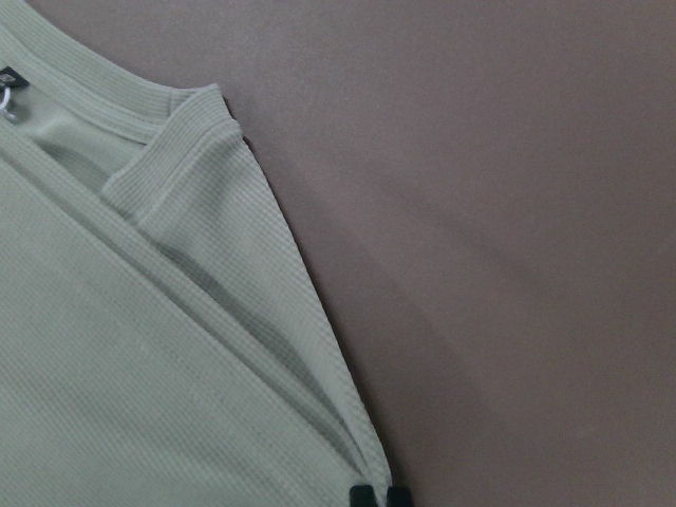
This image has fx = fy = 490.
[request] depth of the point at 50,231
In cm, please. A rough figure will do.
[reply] approx. 20 centimetres
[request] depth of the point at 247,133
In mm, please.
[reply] approx. 195 millimetres
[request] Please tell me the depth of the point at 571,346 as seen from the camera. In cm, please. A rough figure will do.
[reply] approx. 17 centimetres
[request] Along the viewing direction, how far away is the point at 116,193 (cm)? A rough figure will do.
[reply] approx. 20 centimetres
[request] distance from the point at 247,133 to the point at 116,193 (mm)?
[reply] approx. 59 millimetres
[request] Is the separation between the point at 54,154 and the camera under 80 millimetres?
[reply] no
